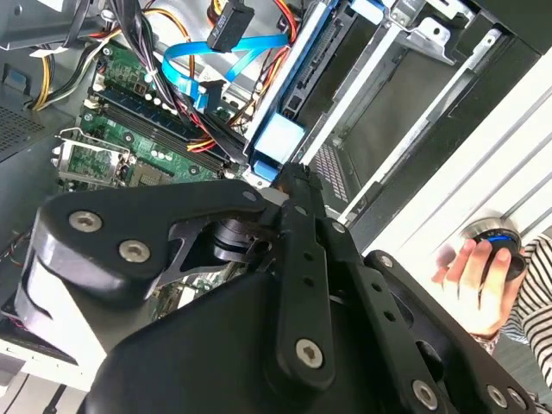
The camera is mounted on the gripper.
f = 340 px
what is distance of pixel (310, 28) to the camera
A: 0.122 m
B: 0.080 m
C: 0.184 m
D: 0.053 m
C
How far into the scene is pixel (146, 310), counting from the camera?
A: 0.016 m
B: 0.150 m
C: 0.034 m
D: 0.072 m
D
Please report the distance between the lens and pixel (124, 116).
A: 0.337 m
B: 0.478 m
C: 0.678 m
A
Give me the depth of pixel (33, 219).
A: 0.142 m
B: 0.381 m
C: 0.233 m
B
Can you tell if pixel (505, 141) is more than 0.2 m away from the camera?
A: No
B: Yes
B
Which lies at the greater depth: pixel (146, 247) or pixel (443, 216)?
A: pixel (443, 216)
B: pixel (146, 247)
A
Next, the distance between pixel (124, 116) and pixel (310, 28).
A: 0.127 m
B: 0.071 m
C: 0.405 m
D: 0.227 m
D
